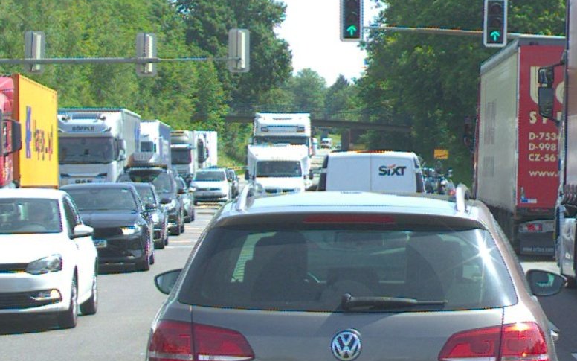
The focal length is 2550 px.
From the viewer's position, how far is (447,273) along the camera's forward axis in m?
9.61

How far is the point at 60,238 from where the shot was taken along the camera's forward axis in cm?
2686

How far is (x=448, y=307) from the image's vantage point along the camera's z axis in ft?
31.0

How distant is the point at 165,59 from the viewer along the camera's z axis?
3158 inches
